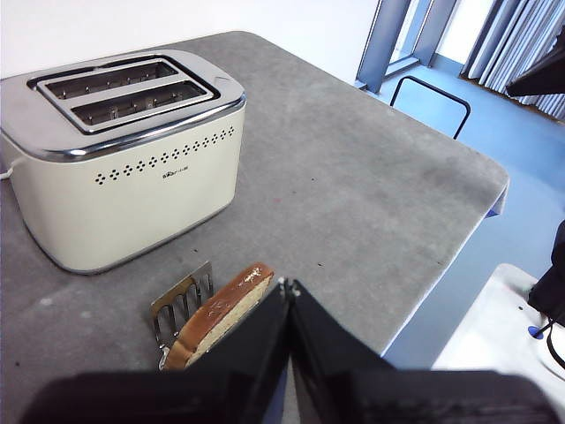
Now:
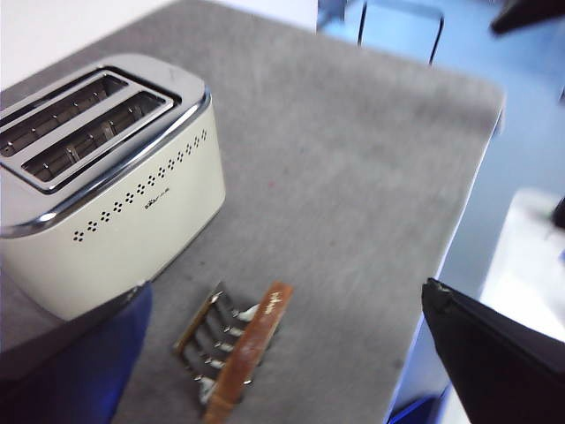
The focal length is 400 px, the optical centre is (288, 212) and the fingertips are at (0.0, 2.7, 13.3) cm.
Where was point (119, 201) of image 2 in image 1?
[143, 161]
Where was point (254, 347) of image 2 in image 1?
[226, 304]
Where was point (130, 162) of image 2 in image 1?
[162, 130]
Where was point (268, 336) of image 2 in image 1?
[242, 299]
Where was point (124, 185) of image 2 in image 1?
[151, 148]
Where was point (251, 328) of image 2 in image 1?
[228, 288]
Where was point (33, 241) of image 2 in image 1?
[61, 169]
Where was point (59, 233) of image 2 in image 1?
[85, 170]
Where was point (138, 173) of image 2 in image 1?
[166, 142]
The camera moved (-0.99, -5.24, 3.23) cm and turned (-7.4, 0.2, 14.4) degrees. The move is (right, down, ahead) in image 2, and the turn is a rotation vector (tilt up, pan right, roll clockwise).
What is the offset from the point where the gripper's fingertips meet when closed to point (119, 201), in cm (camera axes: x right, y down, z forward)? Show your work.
In image 1: (143, 161)
Lens distortion: small
With the camera's turn undone = (143, 161) rotated by (7.4, -0.2, -14.4) degrees = (124, 147)
Parallax in y = 147 - 201 = -54 px
Pixels from centre = 147 - 212 = -65 px
Depth = (focal length * move down - pixels from centre * move ahead) / parallax = (400 * (-5.24) - (-65) * 3.23) / (-54) = (-2096 - (-209.95)) / (-54) = -1886.05 / (-54) = 34.9 cm
Right of the camera = (x - centre x) * depth / focal length = (119 - 288) * 34.9 / 400 = -14.7 cm
Down from the camera = (y - centre y) * depth / focal length = (201 - 212) * 34.9 / 400 = -1.0 cm
Offset = (right, down, depth) - fingertips = (-14.7, -1.0, 34.9) - (0.0, 2.7, 13.3) = (-14.7, -3.7, 21.6) cm
Would closing now pinch that exact spot? no
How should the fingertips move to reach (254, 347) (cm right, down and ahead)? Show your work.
In image 1: (226, 304)
Lens distortion: small
With the camera's turn undone = (226, 304) rotated by (7.4, -0.2, -14.4) degrees = (244, 264)
Parallax in y = 264 - 347 = -83 px
Pixels from centre = 264 - 212 = 52 px
Depth = (focal length * move down - pixels from centre * move ahead) / parallax = (400 * (-5.24) - 52 * 3.23) / (-83) = (-2096 - 167.96) / (-83) = -2263.96 / (-83) = 27.3 cm
Right of the camera = (x - centre x) * depth / focal length = (254 - 288) * 27.3 / 400 = -2.3 cm
Down from the camera = (y - centre y) * depth / focal length = (347 - 212) * 27.3 / 400 = 9.2 cm
Offset = (right, down, depth) - fingertips = (-2.3, 9.2, 27.3) - (0.0, 2.7, 13.3) = (-2.3, 6.5, 14.0) cm
Would closing now pinch that exact spot? no
